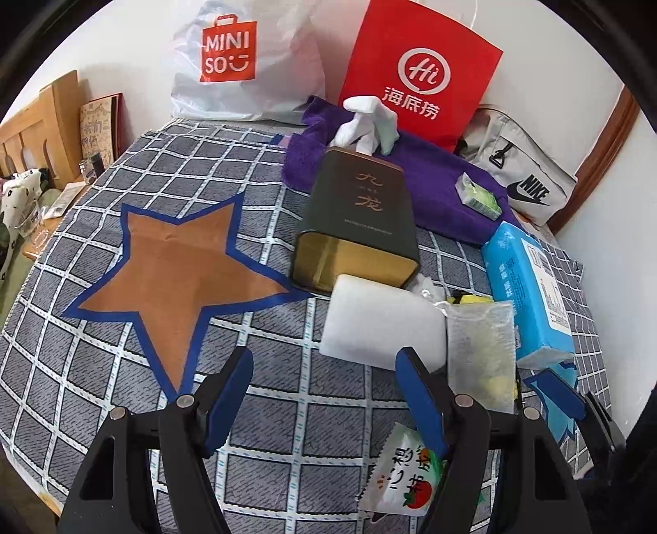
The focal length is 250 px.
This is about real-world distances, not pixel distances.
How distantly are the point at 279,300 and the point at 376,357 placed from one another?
79 mm

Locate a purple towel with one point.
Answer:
(435,193)

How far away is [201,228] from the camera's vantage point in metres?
0.195

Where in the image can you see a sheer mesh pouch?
(481, 349)

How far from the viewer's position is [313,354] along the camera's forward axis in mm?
163

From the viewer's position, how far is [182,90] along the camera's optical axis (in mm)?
258

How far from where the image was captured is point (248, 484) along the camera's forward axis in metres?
0.108

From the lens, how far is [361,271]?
0.164 m

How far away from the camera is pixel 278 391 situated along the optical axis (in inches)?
5.61

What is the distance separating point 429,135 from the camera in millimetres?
358

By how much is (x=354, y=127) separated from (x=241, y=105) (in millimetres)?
169

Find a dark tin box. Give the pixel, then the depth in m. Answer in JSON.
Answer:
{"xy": [357, 222], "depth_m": 0.151}

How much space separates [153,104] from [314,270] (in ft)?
2.086

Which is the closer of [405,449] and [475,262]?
[405,449]

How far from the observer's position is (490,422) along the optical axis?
58 millimetres

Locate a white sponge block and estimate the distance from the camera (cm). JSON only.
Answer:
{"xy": [382, 321], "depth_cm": 15.1}

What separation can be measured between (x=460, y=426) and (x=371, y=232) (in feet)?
0.382

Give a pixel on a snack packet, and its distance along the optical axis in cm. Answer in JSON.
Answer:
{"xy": [400, 477], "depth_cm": 12.5}

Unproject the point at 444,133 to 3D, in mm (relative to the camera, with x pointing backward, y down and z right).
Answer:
(-350, -267, 210)

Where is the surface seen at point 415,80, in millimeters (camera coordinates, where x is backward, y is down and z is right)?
(-280, -322, 143)

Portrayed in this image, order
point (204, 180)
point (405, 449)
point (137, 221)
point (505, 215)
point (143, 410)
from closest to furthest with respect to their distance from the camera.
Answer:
point (143, 410) < point (405, 449) < point (137, 221) < point (204, 180) < point (505, 215)

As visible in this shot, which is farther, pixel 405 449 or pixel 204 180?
pixel 204 180
